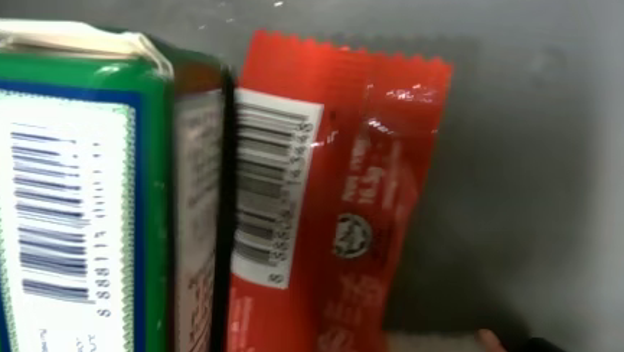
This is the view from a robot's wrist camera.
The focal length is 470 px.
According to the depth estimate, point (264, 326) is 0.083 m from the camera.
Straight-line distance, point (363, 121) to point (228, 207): 0.028 m.
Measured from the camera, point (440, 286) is 0.096 m away.
